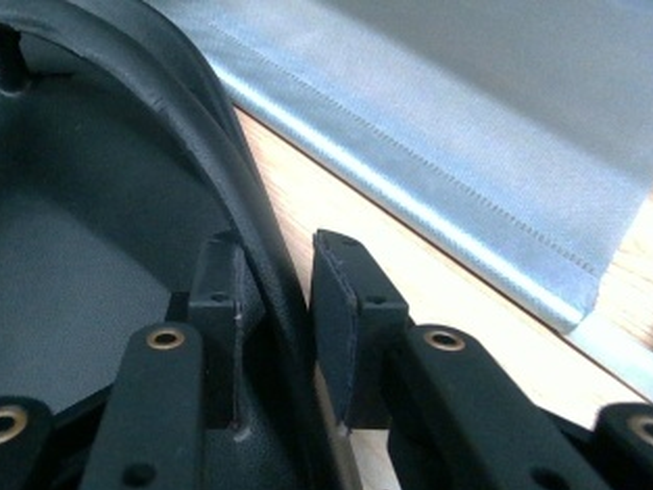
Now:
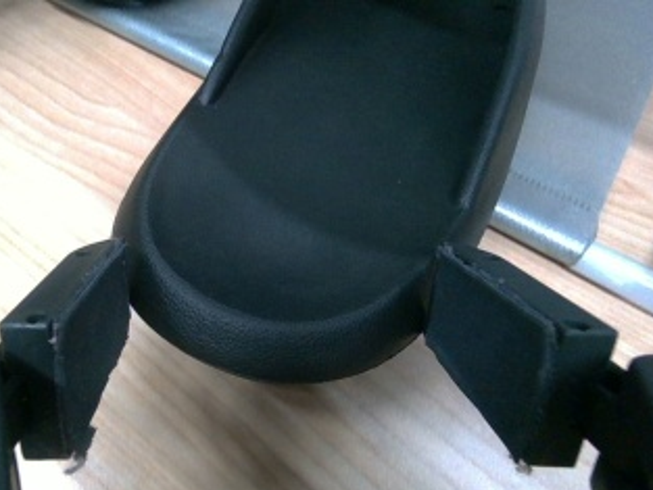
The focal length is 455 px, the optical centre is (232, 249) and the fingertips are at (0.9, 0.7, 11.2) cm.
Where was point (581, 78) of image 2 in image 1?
[604, 116]
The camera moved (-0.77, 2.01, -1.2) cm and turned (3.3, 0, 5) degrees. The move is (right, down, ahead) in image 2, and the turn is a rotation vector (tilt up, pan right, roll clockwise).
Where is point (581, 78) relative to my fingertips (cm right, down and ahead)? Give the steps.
Match in image 1: (604, 116)
Lens distortion: small
Without the rotation = (604, 116) rotated by (-3.3, 0, -5) degrees = (586, 113)
Parallax in y = 113 - 78 = 35 px
Pixels from centre = 113 - 249 = -136 px
Depth = (focal length · move down - pixels from centre · move ahead) / parallax = (455 · 2.01 - (-136) · (-1.2)) / 35 = (914.55 - 163.2) / 35 = 751.35 / 35 = 21.5 cm
Right of the camera ≈ 16.6 cm
Down from the camera ≈ -8.2 cm
Offset = (right, down, depth) - fingertips = (16.6, -8.2, 21.5) - (0.9, 0.7, 11.2) = (15.7, -8.9, 10.3) cm
Would closing now pinch that exact spot? no
